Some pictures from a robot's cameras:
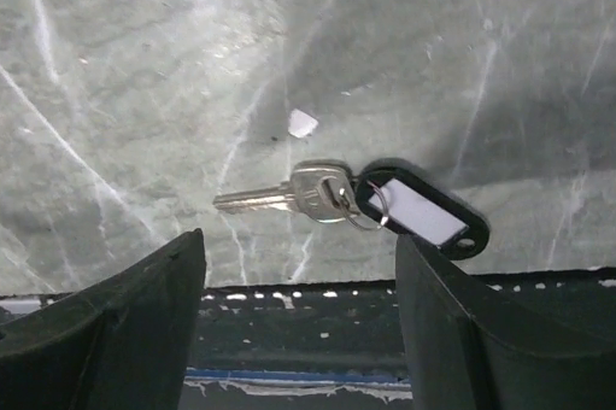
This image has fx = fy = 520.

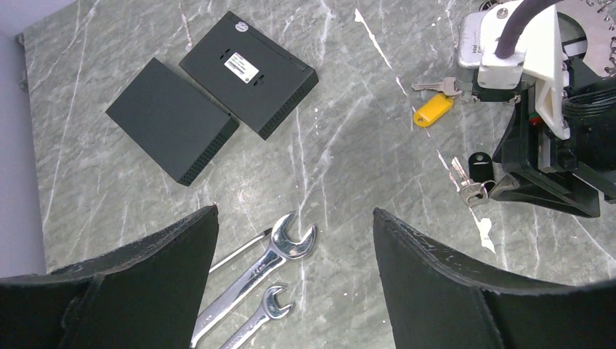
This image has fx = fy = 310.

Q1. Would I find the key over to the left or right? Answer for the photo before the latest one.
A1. right

